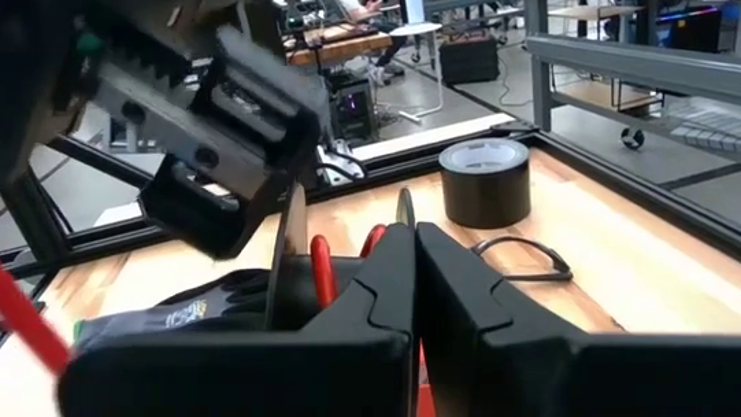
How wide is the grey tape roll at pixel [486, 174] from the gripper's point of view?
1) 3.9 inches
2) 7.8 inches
1

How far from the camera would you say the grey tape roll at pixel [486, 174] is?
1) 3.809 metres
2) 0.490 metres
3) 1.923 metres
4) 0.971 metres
2

